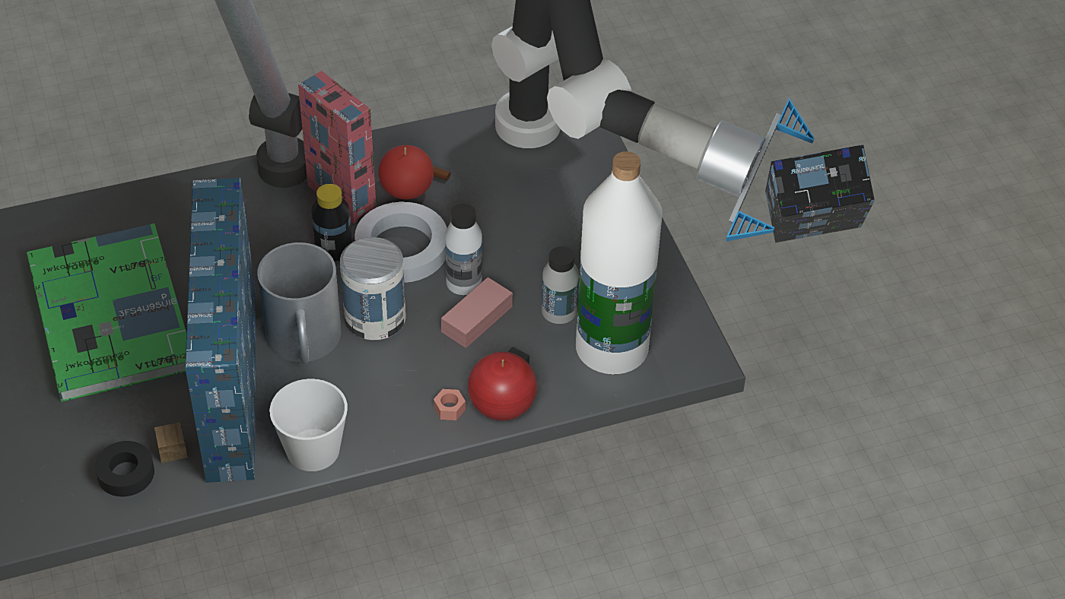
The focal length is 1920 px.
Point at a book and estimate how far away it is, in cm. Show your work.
Position in the image: (109, 312)
Edges: (44, 326), (175, 297)
Apparent size = √((175 - 44)² + (326 - 297)²) = 134 px
Real size ≈ 15.7 cm
Depth = focal length × real size / apparent size = 1920 × 15.7 / 134 = 225.0 cm
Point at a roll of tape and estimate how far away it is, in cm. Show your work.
Position in the image: (128, 480)
Edges: (96, 474), (152, 463)
Apparent size = √((152 - 96)² + (474 - 463)²) = 57 px
Real size ≈ 6.3 cm
Depth = focal length × real size / apparent size = 1920 × 6.3 / 57 = 212.2 cm
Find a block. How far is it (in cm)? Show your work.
Position in the image: (476, 312)
Edges: (449, 336), (504, 287)
Apparent size = √((504 - 449)² + (336 - 287)²) = 74 px
Real size ≈ 9.3 cm
Depth = focal length × real size / apparent size = 1920 × 9.3 / 74 = 241.3 cm
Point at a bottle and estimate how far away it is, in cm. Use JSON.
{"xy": [463, 250], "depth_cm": 229.7}
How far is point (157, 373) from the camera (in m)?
2.26
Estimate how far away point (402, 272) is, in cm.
225.2
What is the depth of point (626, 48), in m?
3.69
